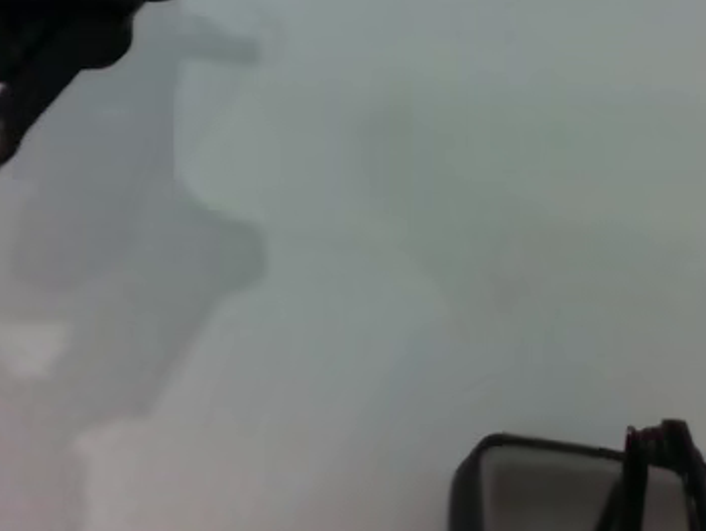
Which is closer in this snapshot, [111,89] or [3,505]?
[3,505]

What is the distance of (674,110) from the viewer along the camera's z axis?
357mm

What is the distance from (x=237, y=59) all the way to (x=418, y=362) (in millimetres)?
93

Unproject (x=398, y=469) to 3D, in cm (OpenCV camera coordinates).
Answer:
(1.0, 4.4, 26.8)

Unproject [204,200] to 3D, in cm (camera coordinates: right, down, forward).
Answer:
(-3.5, -1.5, 29.0)

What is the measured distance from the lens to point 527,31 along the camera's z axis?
35.6 centimetres

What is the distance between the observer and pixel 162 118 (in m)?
0.299

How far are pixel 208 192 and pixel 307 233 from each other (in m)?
0.025

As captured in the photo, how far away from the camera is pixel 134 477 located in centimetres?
25.1

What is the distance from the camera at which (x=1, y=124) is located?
17.7 cm

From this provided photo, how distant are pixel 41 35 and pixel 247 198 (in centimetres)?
11.3

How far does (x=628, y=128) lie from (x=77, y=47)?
20.0 centimetres

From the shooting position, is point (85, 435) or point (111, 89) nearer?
point (85, 435)

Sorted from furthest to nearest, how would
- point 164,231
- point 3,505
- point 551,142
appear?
point 551,142 → point 164,231 → point 3,505

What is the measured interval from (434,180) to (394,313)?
1.70 inches

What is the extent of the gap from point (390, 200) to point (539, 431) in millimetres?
68

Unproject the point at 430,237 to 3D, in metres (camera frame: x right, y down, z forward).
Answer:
(0.019, -0.007, 0.305)

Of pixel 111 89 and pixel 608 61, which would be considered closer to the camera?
pixel 111 89

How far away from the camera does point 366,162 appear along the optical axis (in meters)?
0.311

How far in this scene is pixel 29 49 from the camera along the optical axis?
0.600ft

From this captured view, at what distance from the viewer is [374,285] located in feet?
0.957

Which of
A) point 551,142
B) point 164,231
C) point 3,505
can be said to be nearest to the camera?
point 3,505

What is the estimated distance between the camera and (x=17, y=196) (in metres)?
0.276
